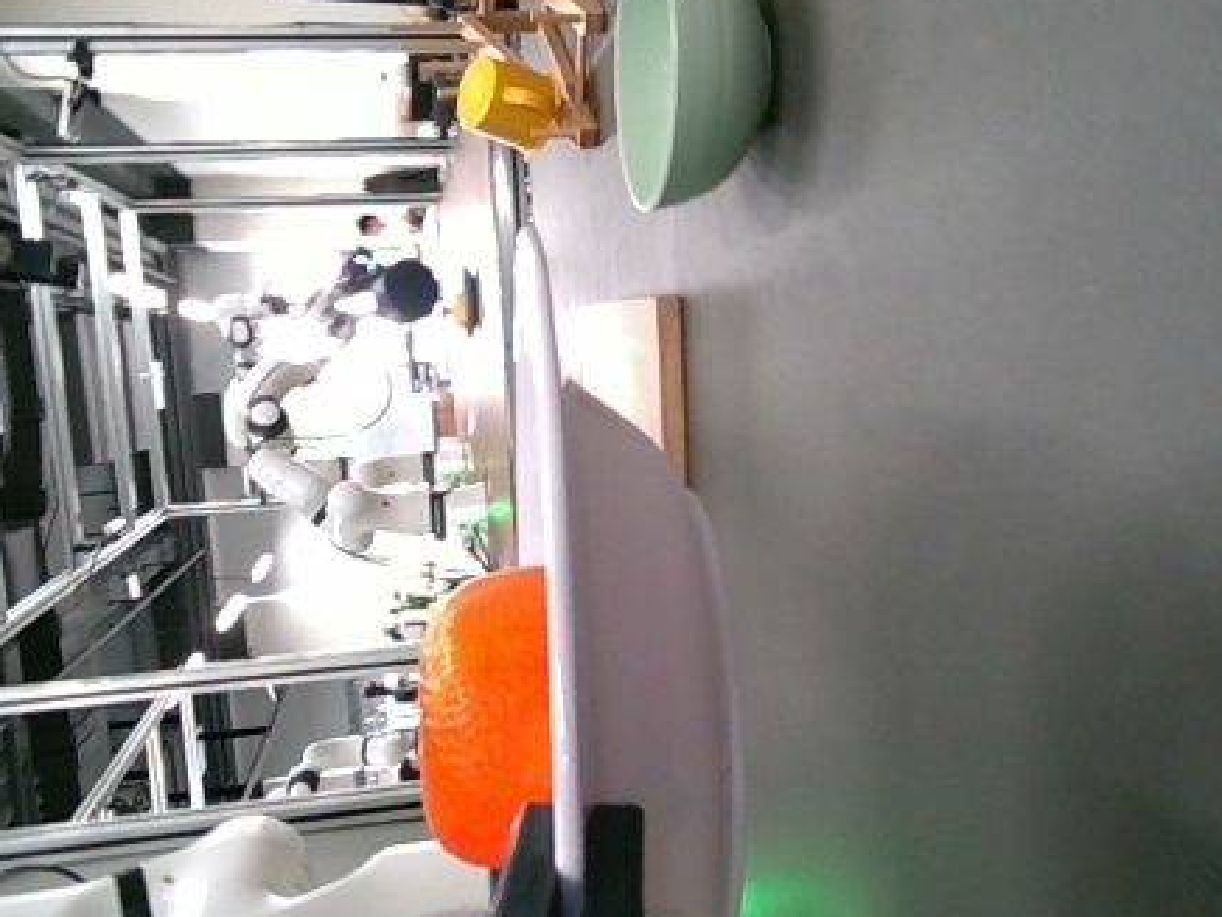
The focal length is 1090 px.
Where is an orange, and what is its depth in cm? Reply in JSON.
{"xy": [489, 764], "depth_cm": 21.4}
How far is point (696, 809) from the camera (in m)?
0.171
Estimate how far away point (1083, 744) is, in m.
0.304
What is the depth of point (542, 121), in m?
0.974
